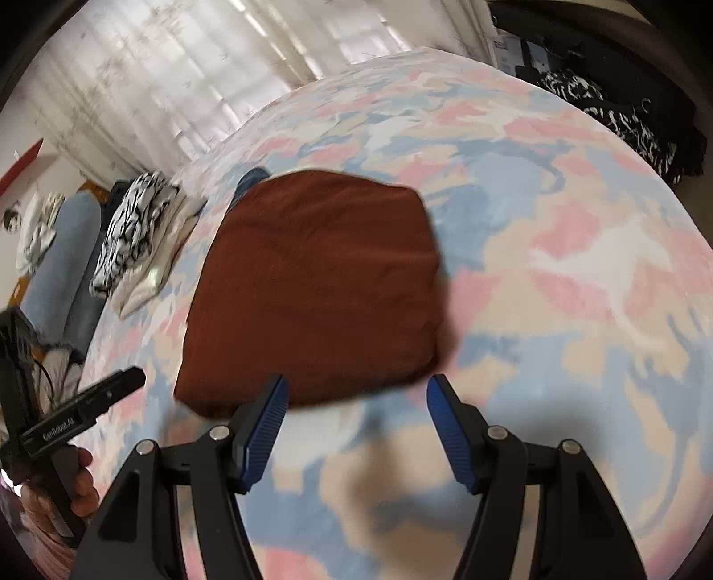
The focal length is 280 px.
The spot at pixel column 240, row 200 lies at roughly 12.8 inches from the camera.
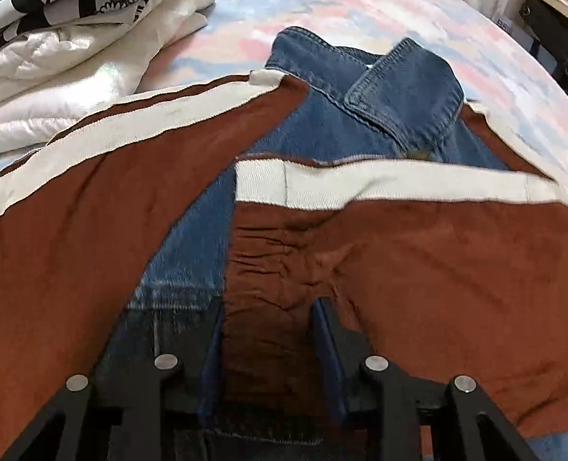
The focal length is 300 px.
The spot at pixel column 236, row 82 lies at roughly 7.7 inches from the camera.
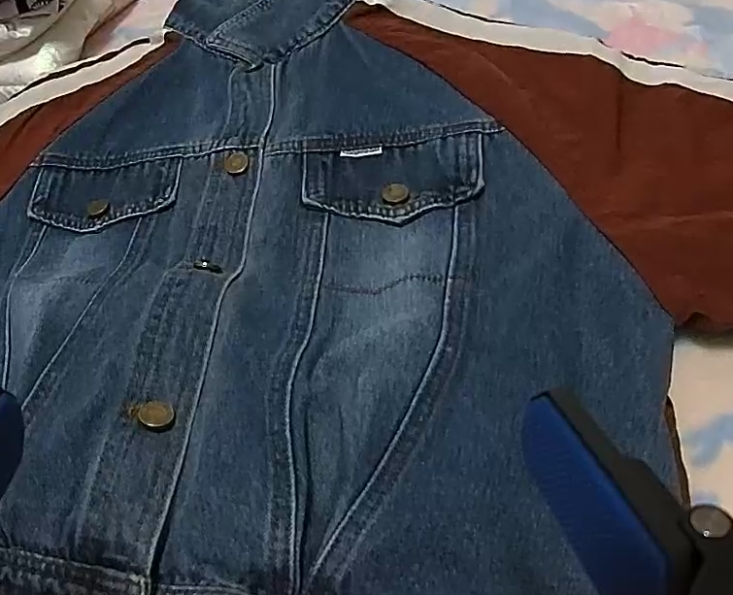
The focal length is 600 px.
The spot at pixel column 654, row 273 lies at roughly 10.7 inches from the camera.
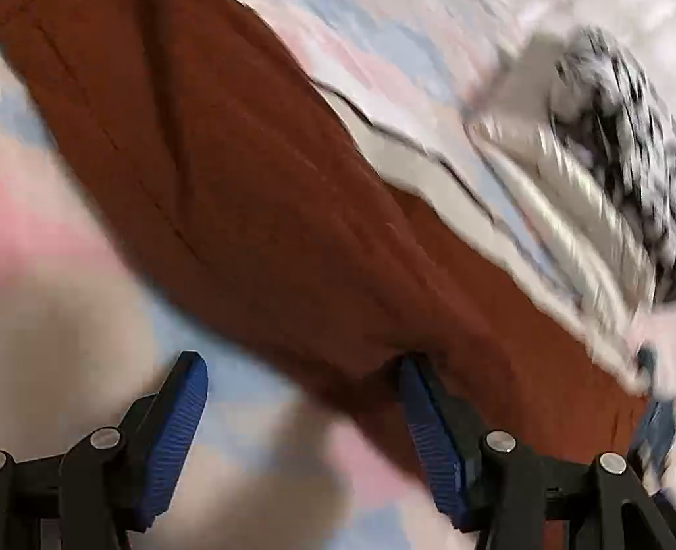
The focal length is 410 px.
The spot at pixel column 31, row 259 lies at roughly 3.3 inches from the camera.
